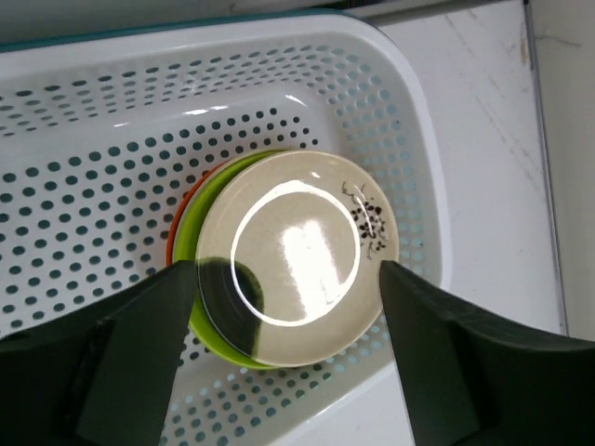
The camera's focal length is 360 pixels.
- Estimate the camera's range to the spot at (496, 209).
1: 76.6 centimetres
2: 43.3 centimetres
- 2: 43.3 centimetres
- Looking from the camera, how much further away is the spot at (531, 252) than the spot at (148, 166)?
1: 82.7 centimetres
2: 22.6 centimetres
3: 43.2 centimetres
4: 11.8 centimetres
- 2: 22.6 centimetres
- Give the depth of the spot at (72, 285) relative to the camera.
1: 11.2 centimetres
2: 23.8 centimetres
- 2: 23.8 centimetres
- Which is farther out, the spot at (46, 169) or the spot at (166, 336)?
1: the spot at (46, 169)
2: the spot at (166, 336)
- 1: the spot at (46, 169)
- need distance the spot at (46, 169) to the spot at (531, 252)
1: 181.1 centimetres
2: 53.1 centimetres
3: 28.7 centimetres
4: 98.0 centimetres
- 2: 53.1 centimetres
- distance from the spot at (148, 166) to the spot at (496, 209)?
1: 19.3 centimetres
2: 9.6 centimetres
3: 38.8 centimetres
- 3: 38.8 centimetres
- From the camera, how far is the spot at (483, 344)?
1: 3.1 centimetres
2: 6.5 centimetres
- 2: 6.5 centimetres
